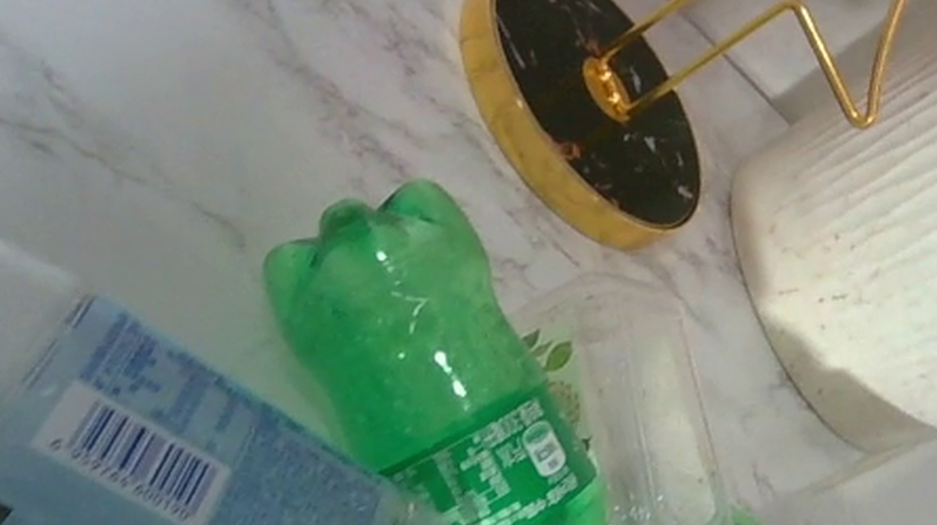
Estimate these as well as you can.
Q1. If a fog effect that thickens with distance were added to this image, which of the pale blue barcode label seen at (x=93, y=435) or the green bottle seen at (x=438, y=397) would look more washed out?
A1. the green bottle

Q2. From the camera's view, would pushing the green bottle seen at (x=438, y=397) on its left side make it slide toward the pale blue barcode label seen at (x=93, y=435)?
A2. no

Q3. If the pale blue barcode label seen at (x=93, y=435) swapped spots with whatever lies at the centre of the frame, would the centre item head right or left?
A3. left

